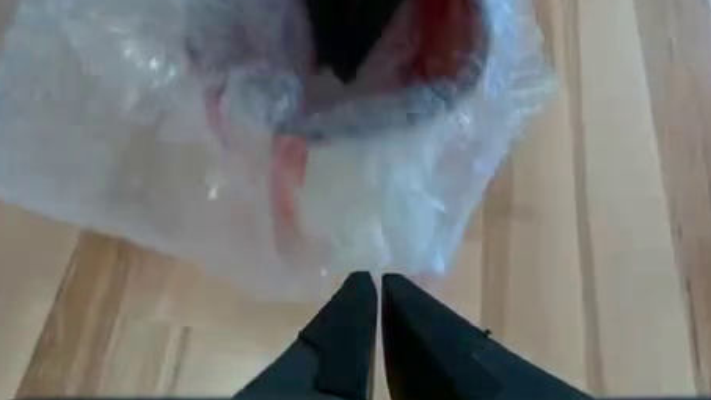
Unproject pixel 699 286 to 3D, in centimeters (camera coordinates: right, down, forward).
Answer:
(15.4, 3.9, 23.2)

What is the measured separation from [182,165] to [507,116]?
0.162m

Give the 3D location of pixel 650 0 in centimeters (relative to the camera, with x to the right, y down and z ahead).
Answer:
(17.7, -12.0, 31.4)

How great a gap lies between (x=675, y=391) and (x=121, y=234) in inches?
9.60

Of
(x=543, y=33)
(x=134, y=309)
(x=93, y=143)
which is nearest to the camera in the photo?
(x=134, y=309)

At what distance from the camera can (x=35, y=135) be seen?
0.237 m

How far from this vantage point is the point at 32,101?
244 mm

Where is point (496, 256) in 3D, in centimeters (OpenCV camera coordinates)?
(6.3, 2.6, 23.1)

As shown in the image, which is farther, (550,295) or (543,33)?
(543,33)

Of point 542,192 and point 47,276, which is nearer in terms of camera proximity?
point 47,276

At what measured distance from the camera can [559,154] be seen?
25.8 centimetres

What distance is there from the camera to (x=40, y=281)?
209 mm

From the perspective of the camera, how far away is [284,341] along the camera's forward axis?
0.674ft

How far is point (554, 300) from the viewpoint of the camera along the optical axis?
0.732 ft

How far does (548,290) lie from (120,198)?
0.196m

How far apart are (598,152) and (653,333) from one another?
0.297 ft

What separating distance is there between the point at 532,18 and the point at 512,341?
190 mm

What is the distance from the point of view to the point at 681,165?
0.856ft

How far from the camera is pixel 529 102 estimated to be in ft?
0.891

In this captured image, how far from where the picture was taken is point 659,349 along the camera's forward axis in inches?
8.55

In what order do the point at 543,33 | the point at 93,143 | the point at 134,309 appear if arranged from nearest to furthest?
1. the point at 134,309
2. the point at 93,143
3. the point at 543,33

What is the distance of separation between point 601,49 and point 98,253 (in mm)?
284
